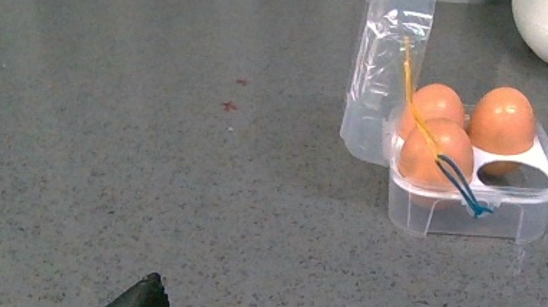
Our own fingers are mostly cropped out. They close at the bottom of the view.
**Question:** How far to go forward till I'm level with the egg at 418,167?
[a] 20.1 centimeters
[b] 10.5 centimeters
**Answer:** a

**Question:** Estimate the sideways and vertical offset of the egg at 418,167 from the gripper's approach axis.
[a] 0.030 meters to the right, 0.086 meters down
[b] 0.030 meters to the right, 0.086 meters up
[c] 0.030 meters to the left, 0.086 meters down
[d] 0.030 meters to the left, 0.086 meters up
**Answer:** a

